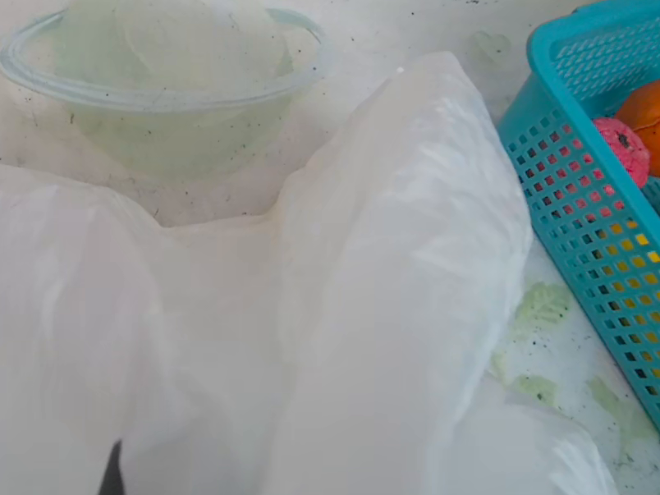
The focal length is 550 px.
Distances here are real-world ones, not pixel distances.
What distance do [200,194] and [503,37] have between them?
334 mm

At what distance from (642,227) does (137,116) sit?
32.0cm

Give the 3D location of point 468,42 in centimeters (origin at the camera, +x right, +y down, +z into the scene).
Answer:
(11.8, -17.7, 55.0)

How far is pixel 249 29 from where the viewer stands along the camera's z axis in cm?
46.1

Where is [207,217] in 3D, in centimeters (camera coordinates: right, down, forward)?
(-8.7, -1.9, 39.4)

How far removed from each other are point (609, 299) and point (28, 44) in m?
0.446

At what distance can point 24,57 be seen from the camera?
36.7cm

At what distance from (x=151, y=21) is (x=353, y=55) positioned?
177mm

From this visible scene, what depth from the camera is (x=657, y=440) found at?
48.5 cm

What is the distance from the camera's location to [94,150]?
0.372 meters

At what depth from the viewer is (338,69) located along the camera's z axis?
0.484 metres

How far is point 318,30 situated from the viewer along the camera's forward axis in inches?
19.21

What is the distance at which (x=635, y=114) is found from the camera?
20.88 inches

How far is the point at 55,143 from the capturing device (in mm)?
360

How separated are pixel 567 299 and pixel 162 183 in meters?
0.308

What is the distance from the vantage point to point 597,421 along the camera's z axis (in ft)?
1.546

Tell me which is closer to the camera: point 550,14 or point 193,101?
point 193,101

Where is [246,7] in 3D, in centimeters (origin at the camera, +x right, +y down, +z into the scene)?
(-6.9, -19.5, 46.6)

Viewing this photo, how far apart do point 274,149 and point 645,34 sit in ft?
0.963
